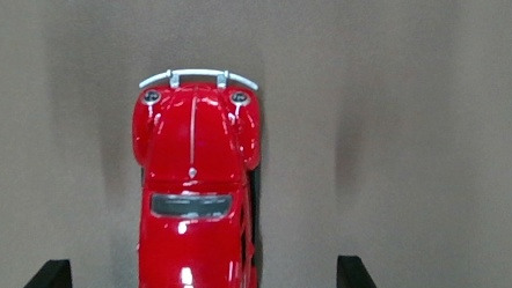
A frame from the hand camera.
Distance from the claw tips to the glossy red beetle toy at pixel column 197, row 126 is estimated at 2 in.
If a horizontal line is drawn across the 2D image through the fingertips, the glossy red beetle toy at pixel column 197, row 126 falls above it.
